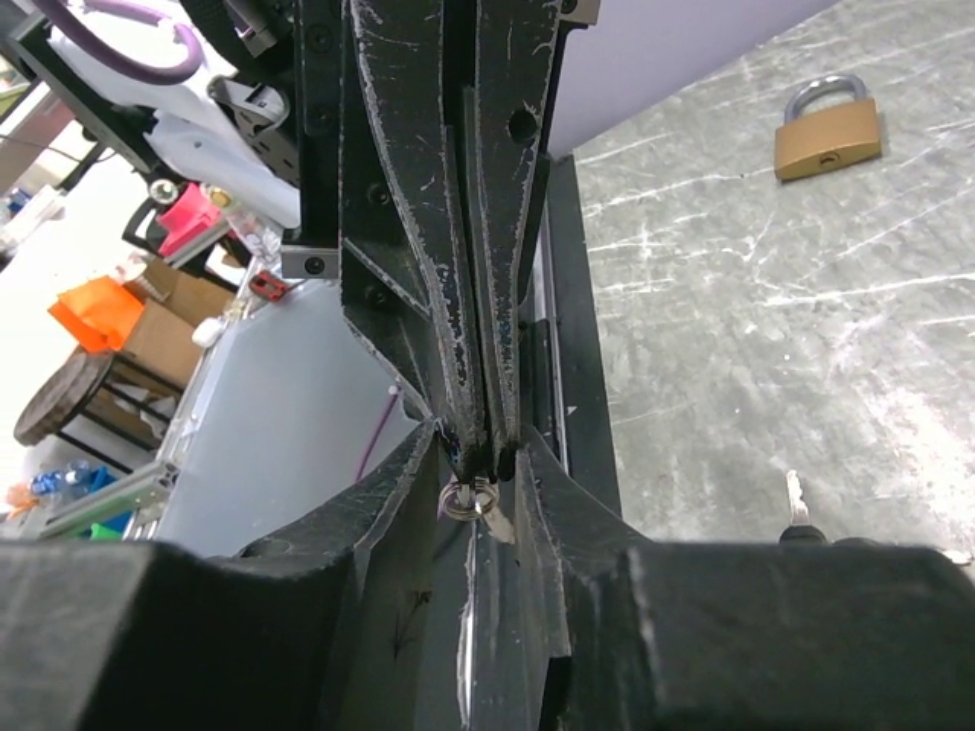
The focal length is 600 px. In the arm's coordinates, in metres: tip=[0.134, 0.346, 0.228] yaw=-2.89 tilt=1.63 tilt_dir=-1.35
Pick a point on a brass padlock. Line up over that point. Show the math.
Brass padlock: pixel (834, 137)
Where the gripper would land: (477, 436)
Offset right in the image ≈ 0.160 m
Offset up in the image ≈ 0.314 m
Image right, in the arm's axes = (cos(yaw), sin(yaw)) = (cos(-2.89), sin(-2.89)) = (-0.969, -0.249)
Image up, in the arm's axes = (-sin(yaw), cos(yaw)) = (0.249, -0.969)
Move = offset right · image right + offset up · image up = 0.160 · (-0.969, -0.249) + 0.314 · (0.249, -0.969) = (-0.077, -0.344) m
Goal = tip + move = (0.134, 0.346) + (-0.077, -0.344) = (0.057, 0.002) m
Length of the move = √((-0.077)² + (-0.344)²) = 0.353 m
Lined up already (within 0.02 m)? 0.353 ≥ 0.02, so no
